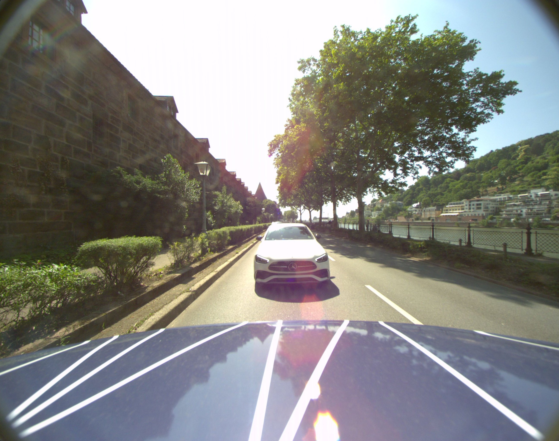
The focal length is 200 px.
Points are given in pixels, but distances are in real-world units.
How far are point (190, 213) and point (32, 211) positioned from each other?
36.6ft

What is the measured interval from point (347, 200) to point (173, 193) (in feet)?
119

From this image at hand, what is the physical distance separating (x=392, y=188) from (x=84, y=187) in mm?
31243

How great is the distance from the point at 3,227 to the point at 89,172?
3113mm

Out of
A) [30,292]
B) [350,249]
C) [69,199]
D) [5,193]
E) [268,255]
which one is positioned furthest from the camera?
[350,249]

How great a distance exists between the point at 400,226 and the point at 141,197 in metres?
18.1

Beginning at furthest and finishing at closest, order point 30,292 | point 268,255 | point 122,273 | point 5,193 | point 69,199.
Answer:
point 69,199 > point 5,193 > point 268,255 > point 122,273 > point 30,292

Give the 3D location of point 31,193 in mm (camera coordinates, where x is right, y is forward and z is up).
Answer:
(-7789, 6133, 926)

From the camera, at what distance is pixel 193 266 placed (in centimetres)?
578

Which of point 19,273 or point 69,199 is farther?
point 69,199

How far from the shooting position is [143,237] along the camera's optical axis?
9009mm

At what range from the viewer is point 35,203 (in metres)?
6.25

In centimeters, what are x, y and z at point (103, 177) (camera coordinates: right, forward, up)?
(-704, 780, 179)

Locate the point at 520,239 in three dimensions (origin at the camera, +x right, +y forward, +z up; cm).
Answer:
(1005, 823, -73)

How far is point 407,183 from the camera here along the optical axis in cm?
2523

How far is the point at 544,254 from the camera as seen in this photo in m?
7.61

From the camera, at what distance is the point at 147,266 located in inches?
143

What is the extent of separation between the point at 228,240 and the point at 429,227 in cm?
1322

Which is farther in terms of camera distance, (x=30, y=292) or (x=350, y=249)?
(x=350, y=249)

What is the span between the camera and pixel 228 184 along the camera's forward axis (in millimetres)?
30071

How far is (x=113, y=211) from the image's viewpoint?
7995mm

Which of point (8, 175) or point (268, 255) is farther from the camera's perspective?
point (8, 175)

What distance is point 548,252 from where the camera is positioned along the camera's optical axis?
7475mm
